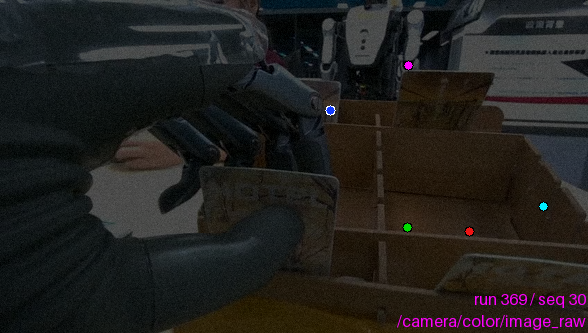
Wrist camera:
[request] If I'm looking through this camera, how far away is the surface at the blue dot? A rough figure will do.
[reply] About 10in.
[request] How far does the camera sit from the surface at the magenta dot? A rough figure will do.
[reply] About 73in.
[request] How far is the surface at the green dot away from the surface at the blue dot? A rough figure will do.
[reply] About 4in.
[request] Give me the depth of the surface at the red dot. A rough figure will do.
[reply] About 8in.
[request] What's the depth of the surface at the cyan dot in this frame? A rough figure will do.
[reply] About 6in.
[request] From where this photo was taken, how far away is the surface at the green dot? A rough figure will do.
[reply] About 8in.
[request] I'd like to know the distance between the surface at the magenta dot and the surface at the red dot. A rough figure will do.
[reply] About 74in.
